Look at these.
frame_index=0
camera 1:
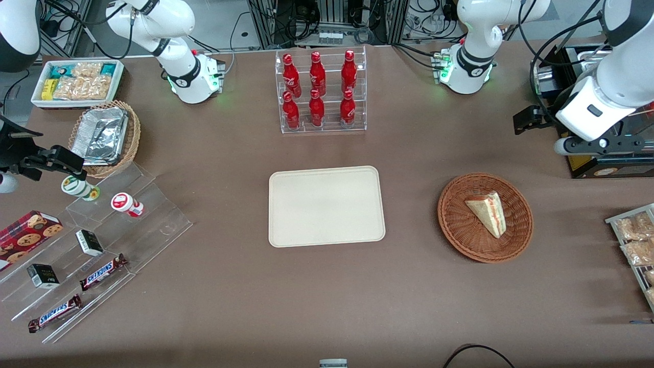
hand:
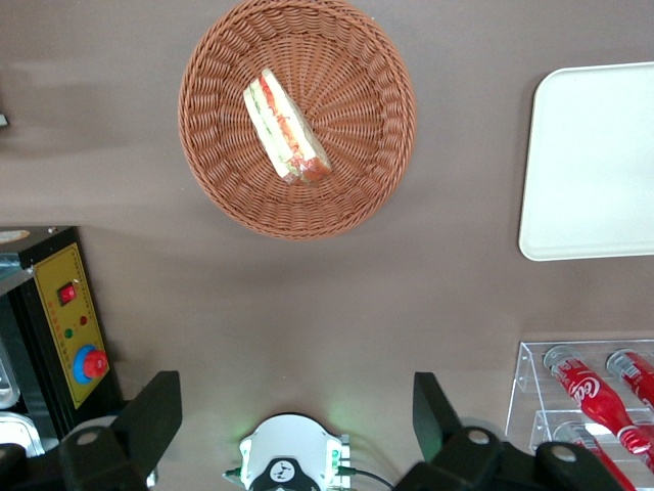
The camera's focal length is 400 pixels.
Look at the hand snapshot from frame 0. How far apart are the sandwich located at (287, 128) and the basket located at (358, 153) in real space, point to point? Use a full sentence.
Between the sandwich located at (287, 128) and the basket located at (358, 153), the distance is 5.0 in.
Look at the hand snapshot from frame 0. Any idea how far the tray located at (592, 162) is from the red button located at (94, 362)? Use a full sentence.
The tray located at (592, 162) and the red button located at (94, 362) sit about 31.4 in from each other.
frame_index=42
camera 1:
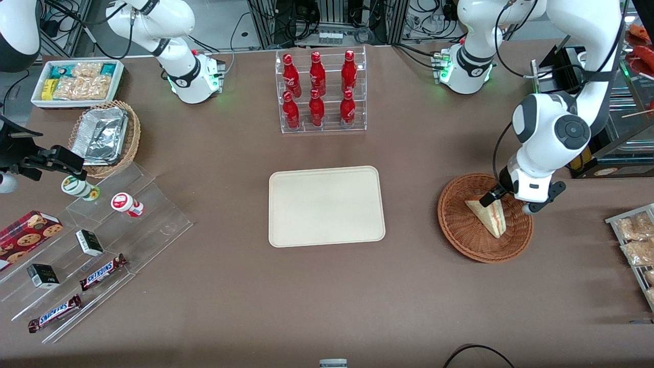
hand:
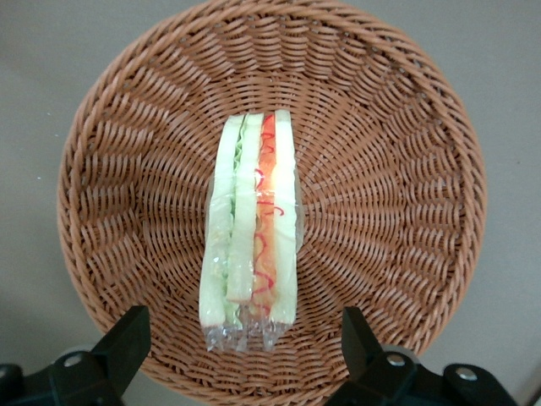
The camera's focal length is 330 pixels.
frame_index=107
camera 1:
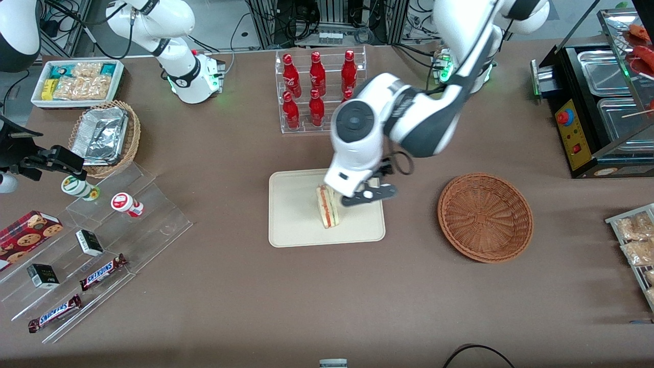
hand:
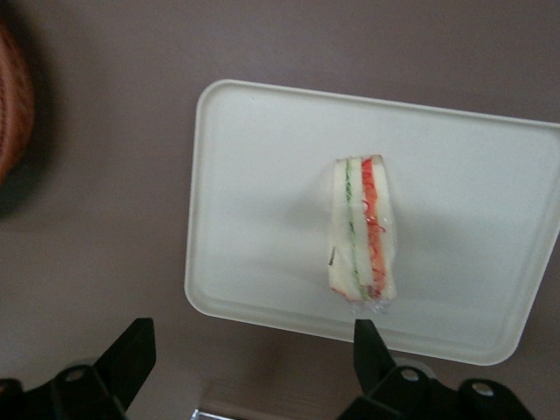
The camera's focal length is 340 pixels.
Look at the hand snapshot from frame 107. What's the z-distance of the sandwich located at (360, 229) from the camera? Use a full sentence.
The z-distance from the camera to the sandwich located at (360, 229) is 12.5 in.
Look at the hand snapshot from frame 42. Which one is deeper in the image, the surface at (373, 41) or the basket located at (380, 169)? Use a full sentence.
Checking the basket located at (380, 169) against the surface at (373, 41), the farther from the camera turns out to be the basket located at (380, 169).
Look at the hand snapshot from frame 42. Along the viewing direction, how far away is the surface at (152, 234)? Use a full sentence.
The distance between the lens and the surface at (152, 234) is 10.4 in.
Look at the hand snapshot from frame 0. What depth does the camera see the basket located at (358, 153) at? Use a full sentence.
The distance between the camera and the basket located at (358, 153) comes out to 21.2 in.
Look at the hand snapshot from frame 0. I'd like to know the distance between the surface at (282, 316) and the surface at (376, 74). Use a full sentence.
The straight-line distance between the surface at (282, 316) and the surface at (376, 74) is 15.2 in.
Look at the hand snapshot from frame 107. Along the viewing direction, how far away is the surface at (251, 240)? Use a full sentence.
The distance between the lens and the surface at (251, 240) is 15.2 in.
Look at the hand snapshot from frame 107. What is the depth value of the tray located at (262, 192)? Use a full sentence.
The camera is separated from the tray located at (262, 192) by 14.6 in.
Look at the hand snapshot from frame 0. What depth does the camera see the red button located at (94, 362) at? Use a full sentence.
The red button located at (94, 362) sits 24.4 in from the camera.
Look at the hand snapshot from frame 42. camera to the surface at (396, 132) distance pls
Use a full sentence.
The distance from the camera to the surface at (396, 132) is 9.9 in.
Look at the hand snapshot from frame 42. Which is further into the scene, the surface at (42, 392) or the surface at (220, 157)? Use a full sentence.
In terms of distance to the camera, between the surface at (42, 392) and the surface at (220, 157) the larger belongs to the surface at (220, 157).
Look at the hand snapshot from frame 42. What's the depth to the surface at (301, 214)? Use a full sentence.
The surface at (301, 214) has a depth from the camera of 7.7 in.
